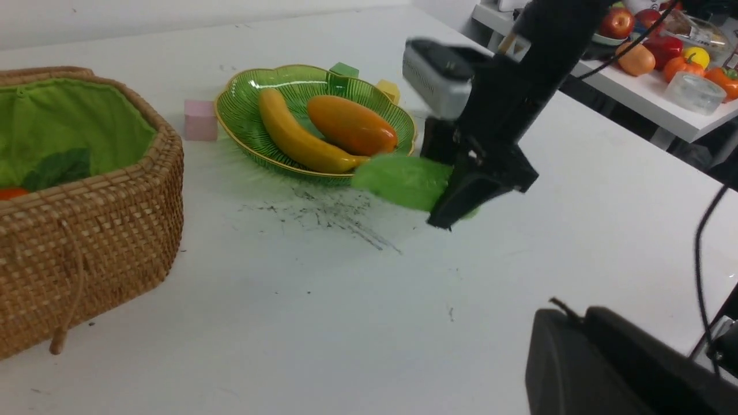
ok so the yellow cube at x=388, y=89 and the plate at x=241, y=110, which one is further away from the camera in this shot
the yellow cube

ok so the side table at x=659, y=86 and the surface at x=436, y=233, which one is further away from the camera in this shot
the side table at x=659, y=86

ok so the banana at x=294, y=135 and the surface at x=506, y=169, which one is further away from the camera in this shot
the banana at x=294, y=135

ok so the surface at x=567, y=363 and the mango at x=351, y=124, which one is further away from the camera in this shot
the mango at x=351, y=124

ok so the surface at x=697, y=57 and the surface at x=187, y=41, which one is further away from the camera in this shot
the surface at x=697, y=57

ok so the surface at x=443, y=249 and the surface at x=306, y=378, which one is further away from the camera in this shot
the surface at x=443, y=249

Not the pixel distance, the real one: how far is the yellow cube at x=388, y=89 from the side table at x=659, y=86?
approx. 74 cm

